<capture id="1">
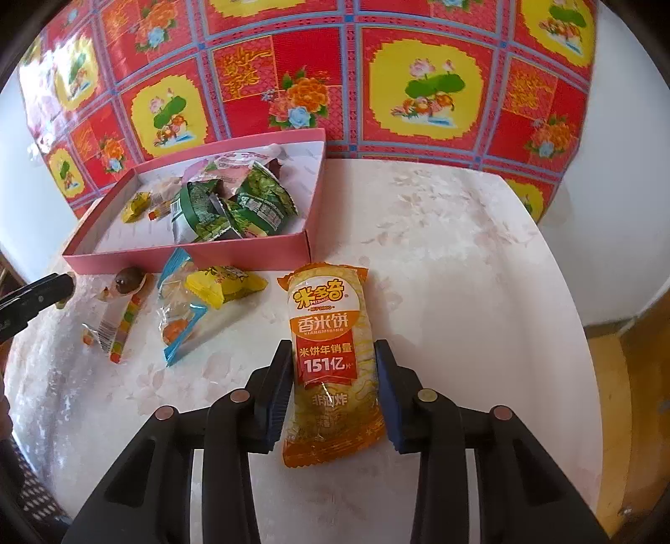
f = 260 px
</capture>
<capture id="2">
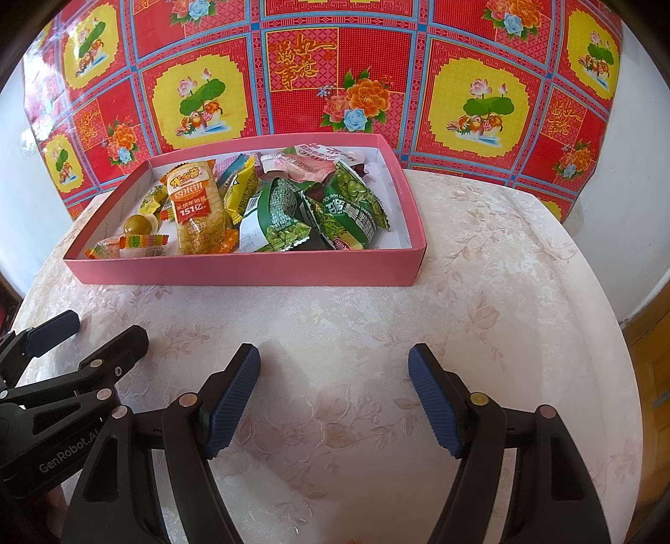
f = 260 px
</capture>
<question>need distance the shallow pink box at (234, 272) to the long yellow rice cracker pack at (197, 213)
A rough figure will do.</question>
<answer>Roughly 6 centimeters.</answer>
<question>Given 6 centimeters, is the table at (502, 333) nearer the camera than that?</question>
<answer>No.</answer>
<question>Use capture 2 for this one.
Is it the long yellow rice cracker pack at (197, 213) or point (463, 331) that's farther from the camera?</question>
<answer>The long yellow rice cracker pack at (197, 213).</answer>
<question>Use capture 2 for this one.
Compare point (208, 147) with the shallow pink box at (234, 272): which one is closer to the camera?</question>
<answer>The shallow pink box at (234, 272).</answer>
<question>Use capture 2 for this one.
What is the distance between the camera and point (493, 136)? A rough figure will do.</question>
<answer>Roughly 21 centimeters.</answer>
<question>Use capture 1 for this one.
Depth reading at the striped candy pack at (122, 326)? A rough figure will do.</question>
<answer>Roughly 13 centimeters.</answer>
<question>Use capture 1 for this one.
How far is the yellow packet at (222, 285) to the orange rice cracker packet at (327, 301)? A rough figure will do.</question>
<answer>Roughly 6 centimeters.</answer>
